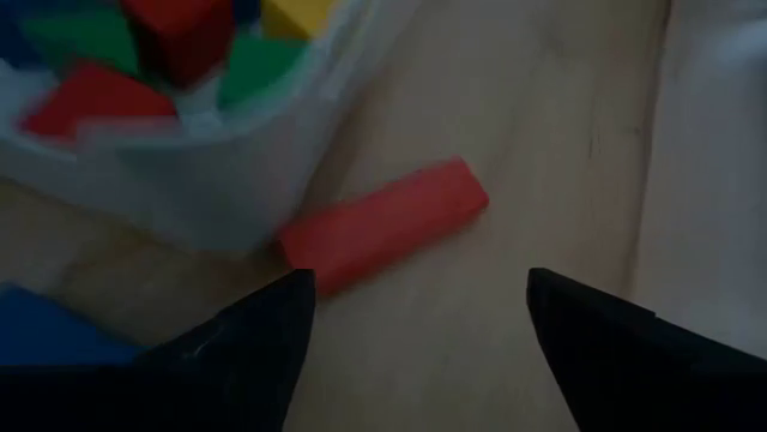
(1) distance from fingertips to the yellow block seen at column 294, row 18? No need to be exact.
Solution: ~105 millimetres
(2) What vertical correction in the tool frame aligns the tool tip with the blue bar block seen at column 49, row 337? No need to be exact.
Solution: Down 9 millimetres
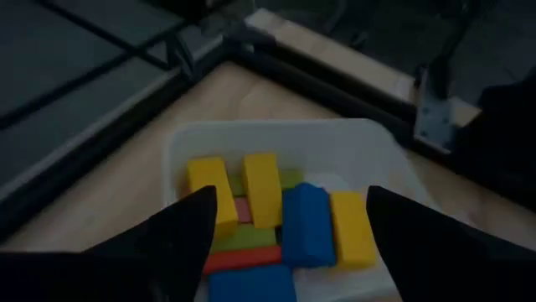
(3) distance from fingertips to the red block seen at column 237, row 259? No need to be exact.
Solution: ~112 millimetres
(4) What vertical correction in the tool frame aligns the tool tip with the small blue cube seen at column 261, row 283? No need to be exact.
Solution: Down 96 millimetres
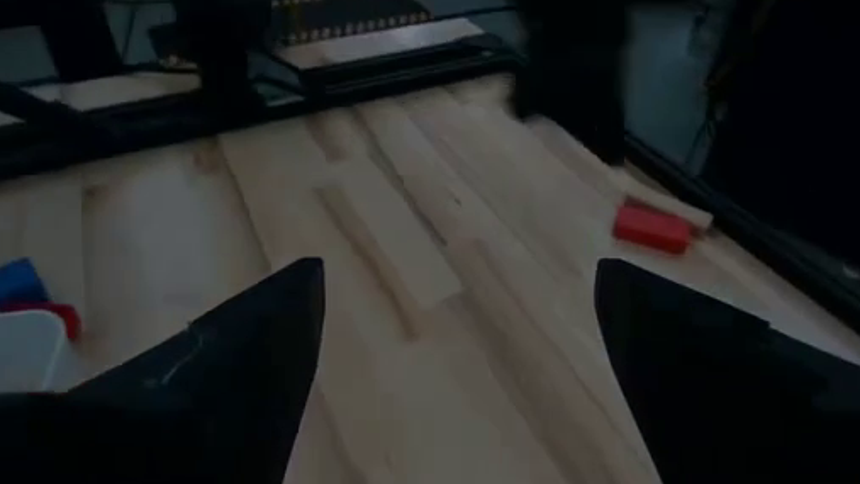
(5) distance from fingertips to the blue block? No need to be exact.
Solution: ~420 millimetres
